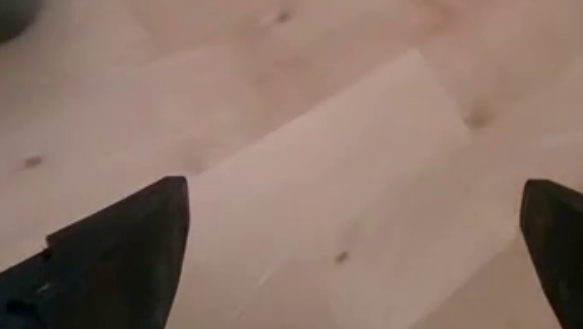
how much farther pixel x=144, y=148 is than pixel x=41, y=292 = 13.8 centimeters
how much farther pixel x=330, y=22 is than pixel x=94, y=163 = 3.7 centimeters
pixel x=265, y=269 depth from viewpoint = 20.6 centimeters
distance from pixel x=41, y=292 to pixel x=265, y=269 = 14.4 centimeters
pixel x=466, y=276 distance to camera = 22.7 centimeters
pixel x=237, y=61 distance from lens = 22.0 centimeters
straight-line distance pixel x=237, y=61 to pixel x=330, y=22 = 4.7 centimeters
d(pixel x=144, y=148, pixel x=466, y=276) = 13.9 centimeters
